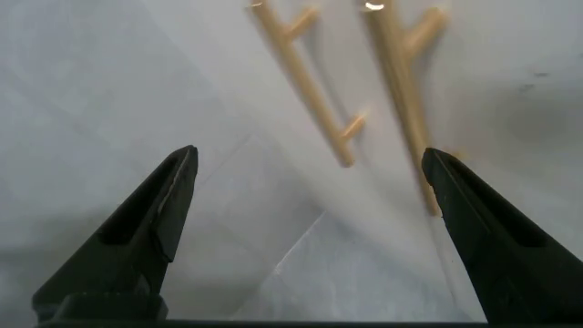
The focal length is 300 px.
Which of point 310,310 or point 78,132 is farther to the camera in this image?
point 310,310

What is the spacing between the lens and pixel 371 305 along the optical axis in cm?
67.8

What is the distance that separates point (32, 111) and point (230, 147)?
31.1cm

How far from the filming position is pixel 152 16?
1.433 feet

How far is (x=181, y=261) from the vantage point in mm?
682

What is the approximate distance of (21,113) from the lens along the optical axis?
16.19 inches

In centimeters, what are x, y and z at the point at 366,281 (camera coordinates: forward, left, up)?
(71.4, -18.5, -28.6)

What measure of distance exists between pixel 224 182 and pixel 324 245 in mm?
351

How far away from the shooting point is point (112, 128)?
47.9 centimetres

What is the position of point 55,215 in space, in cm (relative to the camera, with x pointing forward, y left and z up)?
(49.6, 39.6, -8.9)

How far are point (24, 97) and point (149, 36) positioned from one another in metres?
0.19

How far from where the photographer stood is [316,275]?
784mm

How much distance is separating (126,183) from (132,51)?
232 millimetres

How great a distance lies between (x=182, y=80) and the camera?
1.643 feet

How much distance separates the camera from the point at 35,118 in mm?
421

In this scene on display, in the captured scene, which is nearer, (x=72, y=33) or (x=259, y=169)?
(x=72, y=33)

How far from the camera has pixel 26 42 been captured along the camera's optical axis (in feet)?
1.25

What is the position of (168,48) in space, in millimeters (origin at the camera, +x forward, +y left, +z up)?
(467, 193, 180)

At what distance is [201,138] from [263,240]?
1.153ft

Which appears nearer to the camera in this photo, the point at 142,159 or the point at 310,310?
the point at 142,159

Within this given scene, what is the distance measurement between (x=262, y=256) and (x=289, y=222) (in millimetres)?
120
